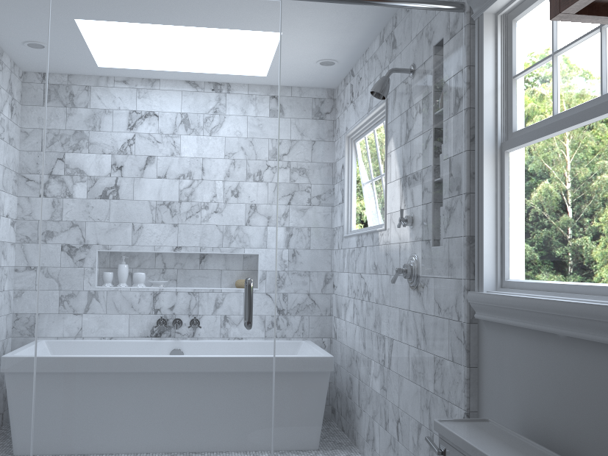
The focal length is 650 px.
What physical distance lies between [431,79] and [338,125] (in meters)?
1.44

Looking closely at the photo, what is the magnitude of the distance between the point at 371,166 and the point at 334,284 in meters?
1.30

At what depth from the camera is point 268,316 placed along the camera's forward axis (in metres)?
6.40

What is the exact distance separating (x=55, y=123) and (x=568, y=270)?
9780 millimetres

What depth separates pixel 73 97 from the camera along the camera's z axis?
7.06m

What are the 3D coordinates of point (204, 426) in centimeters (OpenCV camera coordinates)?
(-80, 158, 518)

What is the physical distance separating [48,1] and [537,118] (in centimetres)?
1031

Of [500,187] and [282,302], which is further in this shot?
[282,302]

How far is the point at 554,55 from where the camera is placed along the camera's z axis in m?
2.10

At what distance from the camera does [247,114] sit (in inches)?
289

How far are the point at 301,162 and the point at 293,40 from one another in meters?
1.32

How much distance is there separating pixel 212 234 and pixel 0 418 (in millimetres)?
2541

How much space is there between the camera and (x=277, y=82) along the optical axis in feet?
24.8

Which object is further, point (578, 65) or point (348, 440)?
point (578, 65)

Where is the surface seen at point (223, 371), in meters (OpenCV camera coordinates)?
(-0.66, 1.18, 5.35)

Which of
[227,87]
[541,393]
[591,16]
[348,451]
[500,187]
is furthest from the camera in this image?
[227,87]

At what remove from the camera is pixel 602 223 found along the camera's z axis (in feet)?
41.0

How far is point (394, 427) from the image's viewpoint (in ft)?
17.0

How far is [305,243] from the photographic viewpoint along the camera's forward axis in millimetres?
6853

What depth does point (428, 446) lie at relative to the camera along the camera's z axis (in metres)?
4.85

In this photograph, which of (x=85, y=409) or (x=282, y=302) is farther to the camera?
(x=282, y=302)

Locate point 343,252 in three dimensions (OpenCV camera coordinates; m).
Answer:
(0.40, 0.25, 6.65)

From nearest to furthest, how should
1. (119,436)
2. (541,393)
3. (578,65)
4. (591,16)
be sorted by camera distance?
1. (591,16)
2. (541,393)
3. (119,436)
4. (578,65)
